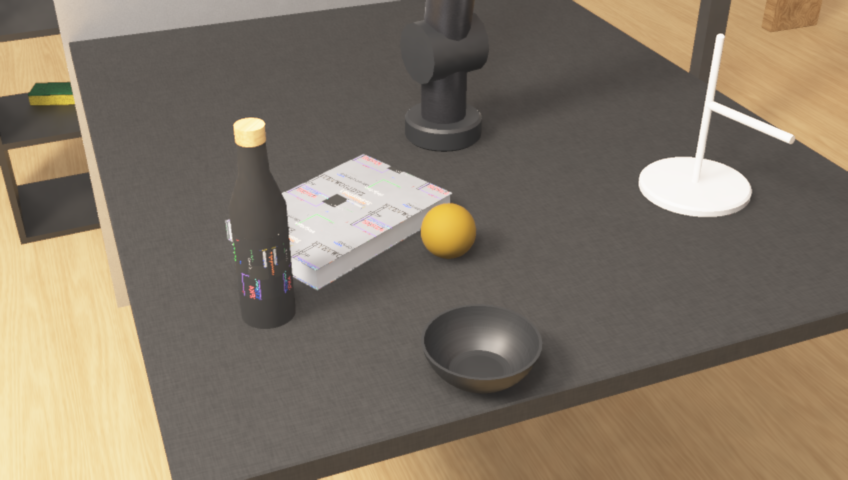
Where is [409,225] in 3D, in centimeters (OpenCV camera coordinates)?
(-1.8, -1.8, 120.5)

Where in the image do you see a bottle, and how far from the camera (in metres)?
[260, 234], 0.986 metres

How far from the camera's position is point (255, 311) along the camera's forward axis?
1040mm

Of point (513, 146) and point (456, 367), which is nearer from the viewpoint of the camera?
point (456, 367)

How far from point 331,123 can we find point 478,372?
62.4 centimetres

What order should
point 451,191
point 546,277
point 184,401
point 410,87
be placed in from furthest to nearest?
point 410,87 > point 451,191 > point 546,277 > point 184,401

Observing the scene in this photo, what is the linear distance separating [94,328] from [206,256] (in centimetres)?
97.6

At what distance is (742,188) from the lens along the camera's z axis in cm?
128.9

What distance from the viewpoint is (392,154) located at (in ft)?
4.590

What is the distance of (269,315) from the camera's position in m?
1.042

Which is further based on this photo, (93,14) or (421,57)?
(93,14)

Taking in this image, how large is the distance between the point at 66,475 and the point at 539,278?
1.004 m

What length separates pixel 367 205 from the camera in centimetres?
122.0

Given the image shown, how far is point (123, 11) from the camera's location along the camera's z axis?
1.781 m

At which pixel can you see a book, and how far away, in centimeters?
[353,217], 119.5 centimeters

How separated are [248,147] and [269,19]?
3.267 ft

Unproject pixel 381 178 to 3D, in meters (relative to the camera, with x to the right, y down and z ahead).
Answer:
(-0.056, -0.082, 1.280)

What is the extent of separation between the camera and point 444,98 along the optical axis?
138.3 cm

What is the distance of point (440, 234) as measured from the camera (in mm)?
1128
